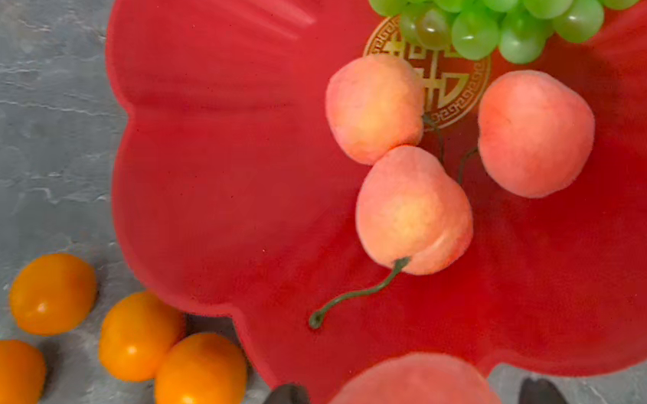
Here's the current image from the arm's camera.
How much farther away does the gold emblem at pixel (440, 79) sit than the point at (282, 327) in mm?
35 millimeters
Can you tell how far the fruit bowl at pixel (235, 54) is from the camera in mm?
246 millimeters
the depth at the point at (264, 236) in mm?
216 millimeters
How much extra depth does the point at (69, 8) have over the point at (212, 185) in mm?
96 millimeters
Quick one: the point at (470, 149) nearer the lens than the point at (4, 182)? Reply YES or NO.
YES
What's the depth of the point at (481, 239) in this frame in mm?
193 millimeters
